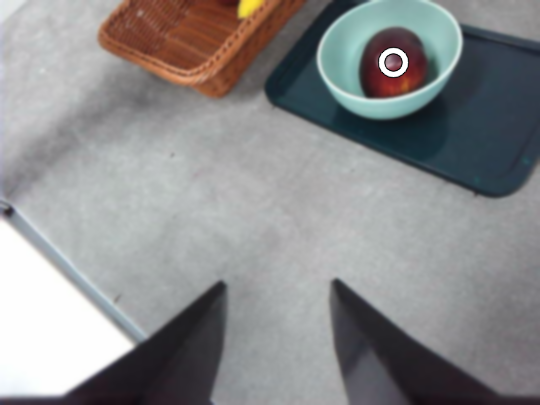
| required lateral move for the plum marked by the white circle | right |
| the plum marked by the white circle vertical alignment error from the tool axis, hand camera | 65 millimetres up |
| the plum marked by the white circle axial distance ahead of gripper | 234 millimetres |
